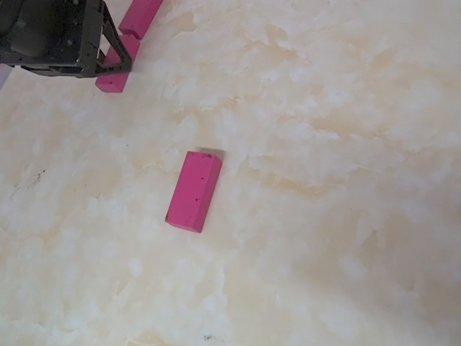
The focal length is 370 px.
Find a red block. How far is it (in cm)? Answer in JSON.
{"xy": [189, 203], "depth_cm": 30.1}
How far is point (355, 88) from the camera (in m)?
0.287
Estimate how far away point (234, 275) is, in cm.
27.7
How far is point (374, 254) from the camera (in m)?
0.241
